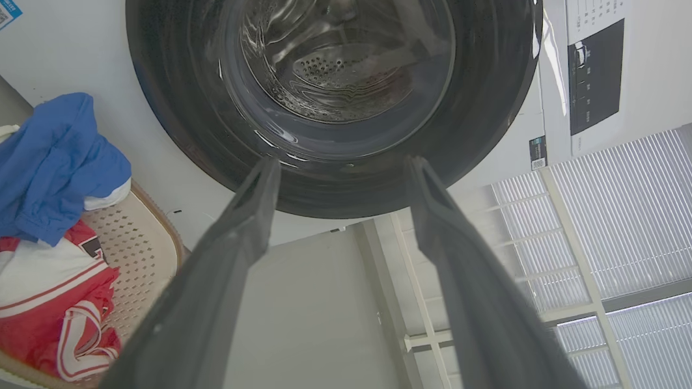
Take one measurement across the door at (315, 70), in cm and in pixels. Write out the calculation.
Physical span ~ 49.7 cm
Opposite edges: (136, 70), (534, 70)
Apparent span = 534 - 136 = 398 px
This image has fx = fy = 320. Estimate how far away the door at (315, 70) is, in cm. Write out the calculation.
Distance from the camera = focal length * physical span / apparent span = 320 * 49.7 / 398 = 40.0 cm
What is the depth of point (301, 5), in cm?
43.1
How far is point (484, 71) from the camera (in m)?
0.404
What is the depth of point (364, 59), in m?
0.475
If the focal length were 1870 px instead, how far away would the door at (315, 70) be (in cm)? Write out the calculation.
Distance from the camera = focal length * physical span / apparent span = 1870 * 49.7 / 398 = 233.5 cm
